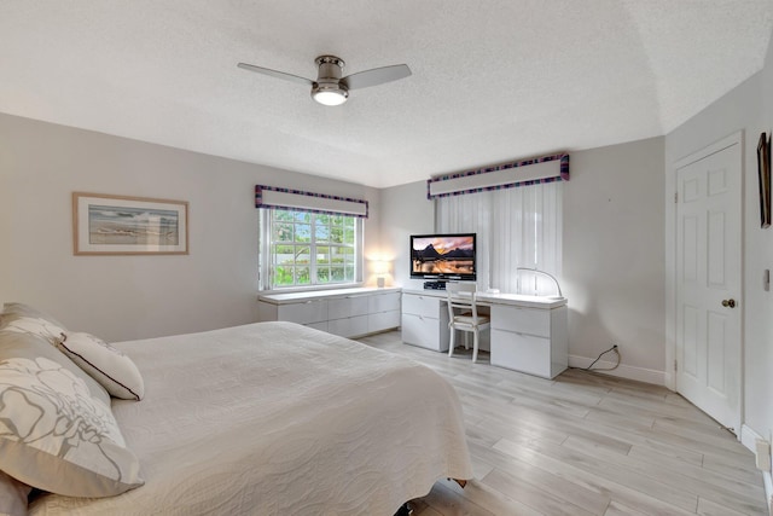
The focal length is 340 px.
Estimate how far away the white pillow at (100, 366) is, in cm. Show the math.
Edges: (64, 332), (140, 400)
Physical size ≈ 42.0 cm
Apparent size = √((140 - 64)² + (400 - 332)²) = 102 px
Distance from the camera = focal length × physical size / apparent size = 340 × 42.0 / 102 = 140.0 cm
